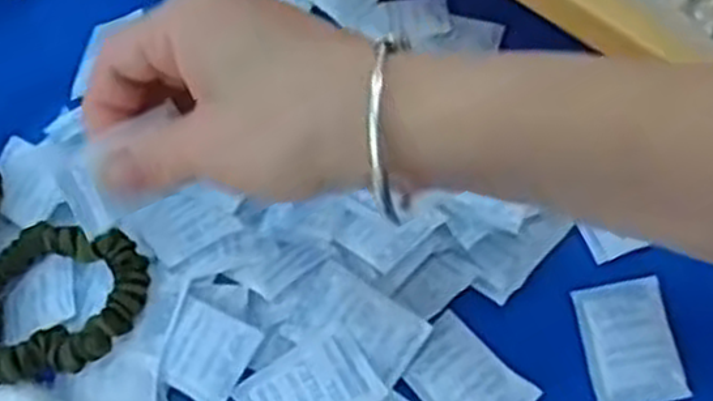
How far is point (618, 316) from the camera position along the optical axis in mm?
368

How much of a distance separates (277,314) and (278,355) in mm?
15

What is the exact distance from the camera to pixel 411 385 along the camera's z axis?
358 mm

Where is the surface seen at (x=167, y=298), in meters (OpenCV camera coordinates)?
(-0.071, 0.036, 0.371)

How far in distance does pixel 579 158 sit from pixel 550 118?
0.01 m

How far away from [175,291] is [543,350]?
0.14 meters

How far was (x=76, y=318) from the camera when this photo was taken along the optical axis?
376mm

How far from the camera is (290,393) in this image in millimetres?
354

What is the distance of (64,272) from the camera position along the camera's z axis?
0.39 m

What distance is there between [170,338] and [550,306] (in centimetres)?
14.3

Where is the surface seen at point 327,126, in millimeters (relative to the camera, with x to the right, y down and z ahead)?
(-8, -20, 263)

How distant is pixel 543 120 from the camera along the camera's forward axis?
0.860ft

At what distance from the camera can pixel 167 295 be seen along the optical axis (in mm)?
371

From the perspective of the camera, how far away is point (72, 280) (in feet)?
1.26

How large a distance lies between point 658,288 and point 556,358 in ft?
0.15

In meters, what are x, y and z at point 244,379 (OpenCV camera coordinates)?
(-0.041, 0.064, 0.363)

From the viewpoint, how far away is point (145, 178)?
0.31 meters
